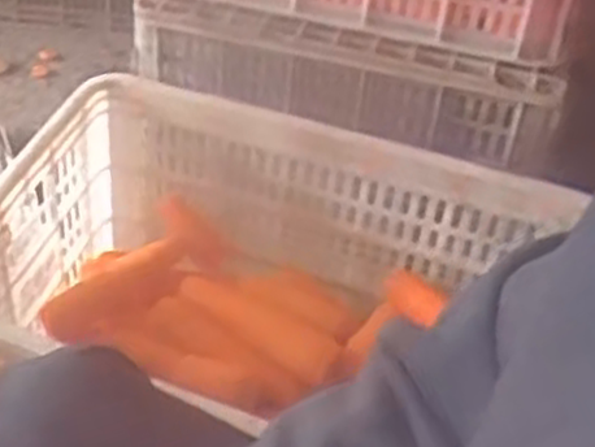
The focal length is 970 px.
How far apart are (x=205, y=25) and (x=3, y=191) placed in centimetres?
36.0

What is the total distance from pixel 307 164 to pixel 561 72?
11.14 inches

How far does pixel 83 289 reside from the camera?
99.5cm

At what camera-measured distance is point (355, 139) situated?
0.943 metres

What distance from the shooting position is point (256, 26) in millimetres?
1078

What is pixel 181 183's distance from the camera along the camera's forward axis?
103.3 centimetres

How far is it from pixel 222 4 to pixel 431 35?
228mm

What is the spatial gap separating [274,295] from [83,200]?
228 mm

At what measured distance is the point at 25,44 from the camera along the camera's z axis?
5.088 ft

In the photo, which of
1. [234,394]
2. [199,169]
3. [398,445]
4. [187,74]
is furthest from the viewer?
[187,74]

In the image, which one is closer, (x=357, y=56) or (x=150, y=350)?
(x=150, y=350)

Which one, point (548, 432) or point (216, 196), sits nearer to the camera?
point (548, 432)

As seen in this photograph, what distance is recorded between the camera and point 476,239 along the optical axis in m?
0.967

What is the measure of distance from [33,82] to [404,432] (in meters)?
1.180

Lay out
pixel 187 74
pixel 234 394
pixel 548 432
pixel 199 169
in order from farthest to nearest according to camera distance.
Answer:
pixel 187 74 > pixel 199 169 > pixel 234 394 > pixel 548 432

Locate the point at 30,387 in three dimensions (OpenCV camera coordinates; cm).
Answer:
(-13.6, 8.4, 48.7)

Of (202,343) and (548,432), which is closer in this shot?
(548,432)

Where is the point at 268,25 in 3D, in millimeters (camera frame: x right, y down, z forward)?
(-32, -221, 1076)

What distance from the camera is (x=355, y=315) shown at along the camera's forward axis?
102.6 centimetres

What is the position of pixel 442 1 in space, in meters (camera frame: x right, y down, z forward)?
(0.148, -0.230, 1.027)

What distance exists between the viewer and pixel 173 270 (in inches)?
40.58

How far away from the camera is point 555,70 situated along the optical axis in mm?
1040

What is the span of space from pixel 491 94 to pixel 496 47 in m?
0.049
